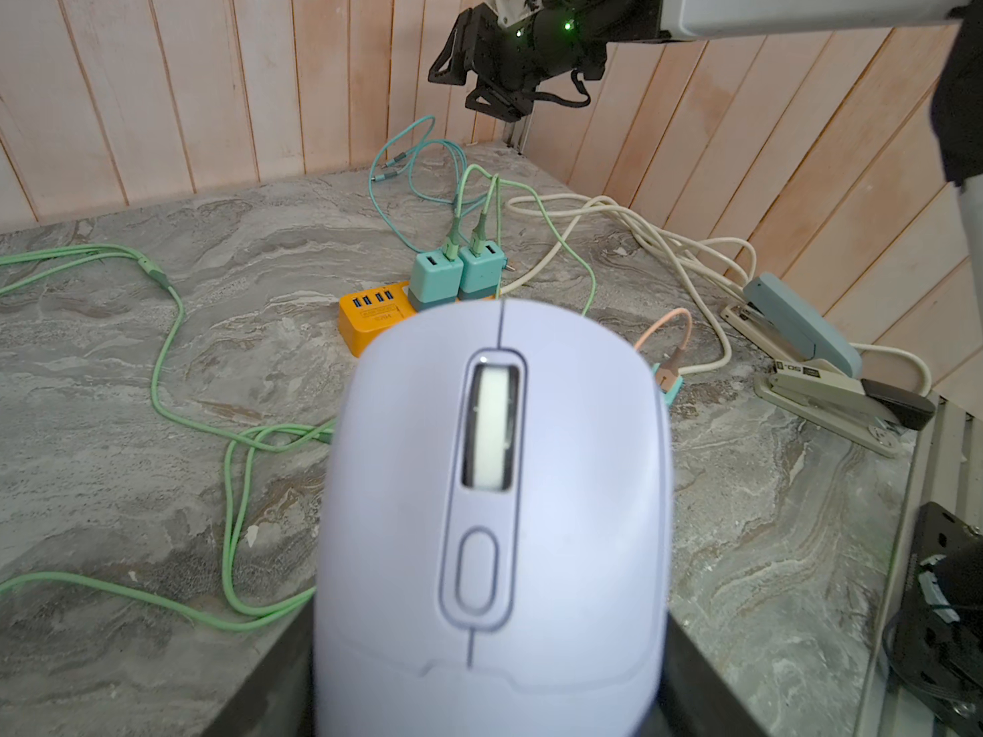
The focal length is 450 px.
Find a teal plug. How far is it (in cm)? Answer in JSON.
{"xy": [438, 273], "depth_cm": 37.7}
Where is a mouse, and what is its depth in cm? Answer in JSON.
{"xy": [496, 540], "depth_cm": 5.9}
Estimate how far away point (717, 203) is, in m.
0.66
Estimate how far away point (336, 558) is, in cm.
6.4
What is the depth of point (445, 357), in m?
0.07
